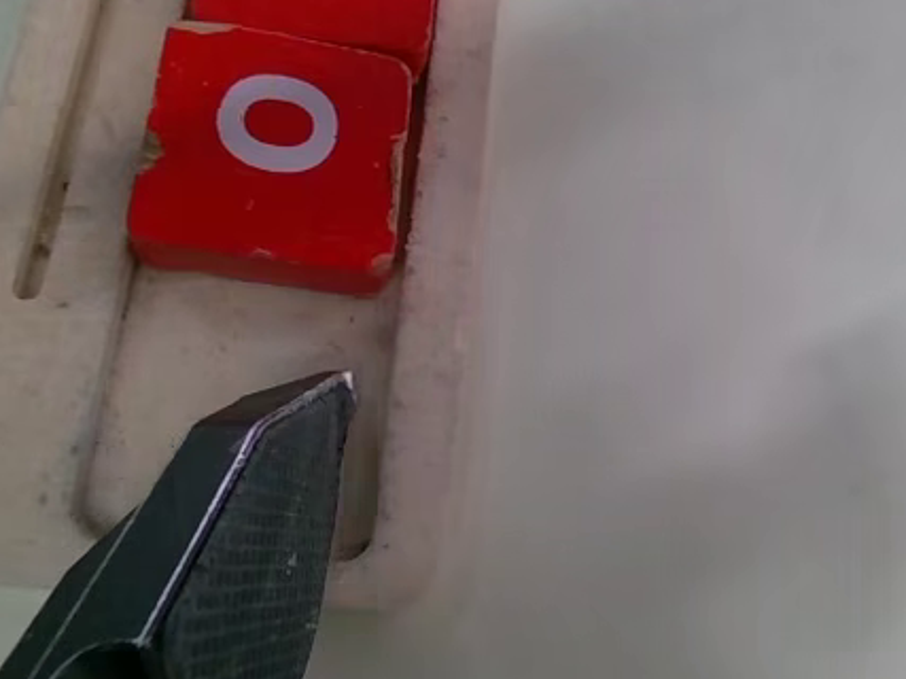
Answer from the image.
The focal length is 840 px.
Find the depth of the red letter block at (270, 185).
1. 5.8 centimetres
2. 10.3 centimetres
2. 10.3 centimetres
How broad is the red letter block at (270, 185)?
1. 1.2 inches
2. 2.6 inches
1. 1.2 inches
